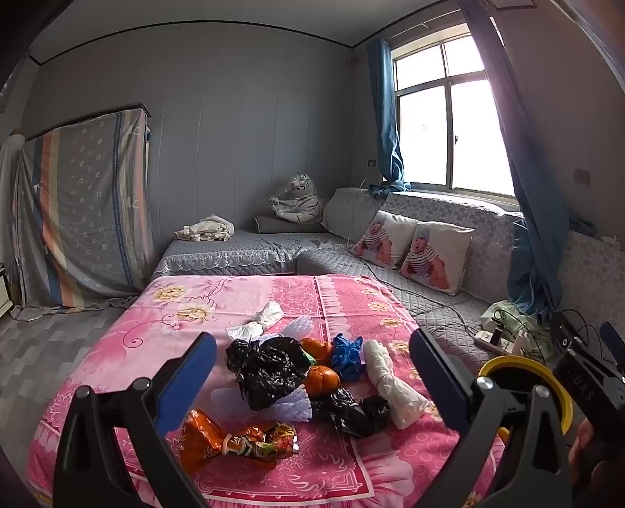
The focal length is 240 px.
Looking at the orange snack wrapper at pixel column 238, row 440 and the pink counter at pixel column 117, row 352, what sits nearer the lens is the orange snack wrapper.
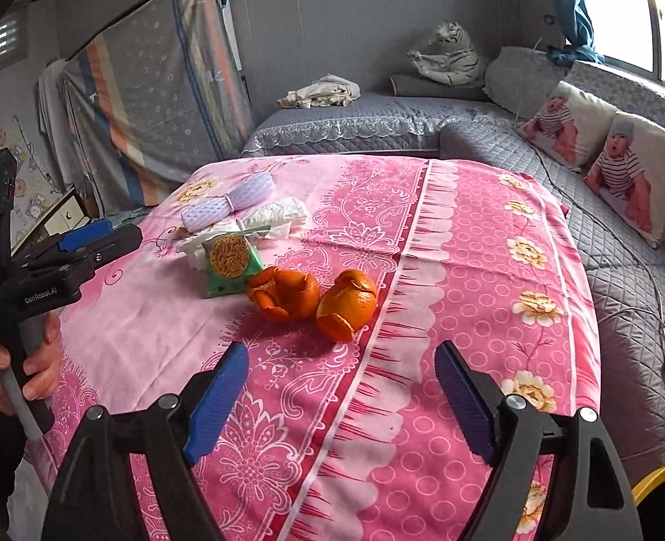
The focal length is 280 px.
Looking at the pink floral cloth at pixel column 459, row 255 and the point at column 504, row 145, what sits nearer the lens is the pink floral cloth at pixel column 459, row 255.
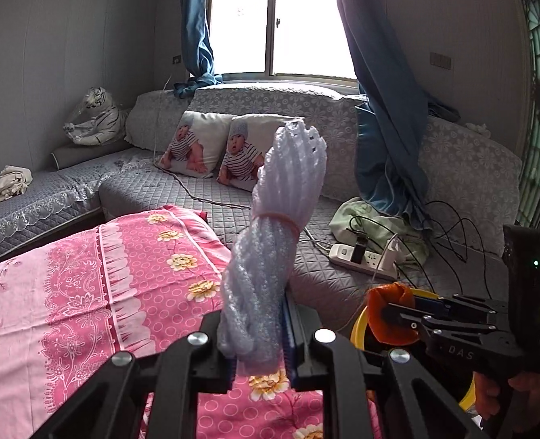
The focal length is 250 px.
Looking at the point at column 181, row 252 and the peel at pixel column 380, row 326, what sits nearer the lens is the peel at pixel column 380, row 326.
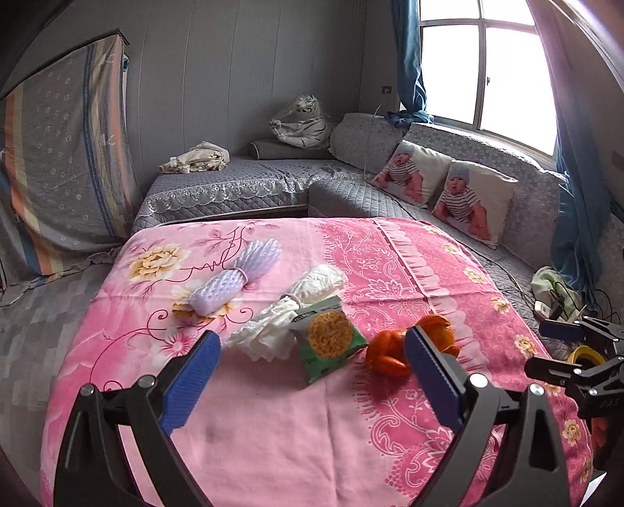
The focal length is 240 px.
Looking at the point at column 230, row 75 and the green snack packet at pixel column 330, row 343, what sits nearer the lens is the green snack packet at pixel column 330, row 343.
